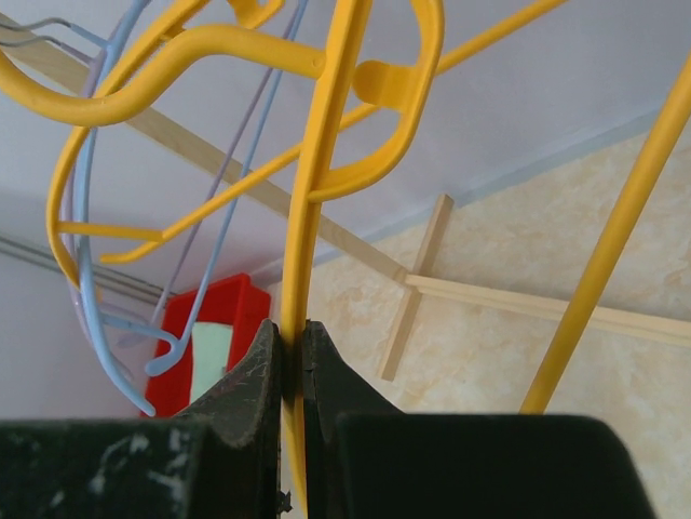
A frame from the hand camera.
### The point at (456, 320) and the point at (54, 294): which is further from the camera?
The point at (54, 294)

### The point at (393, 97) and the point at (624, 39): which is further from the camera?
The point at (624, 39)

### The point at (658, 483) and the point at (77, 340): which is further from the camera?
The point at (77, 340)

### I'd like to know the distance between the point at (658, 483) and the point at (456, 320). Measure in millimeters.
258 millimeters

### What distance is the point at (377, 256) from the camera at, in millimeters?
596 millimeters

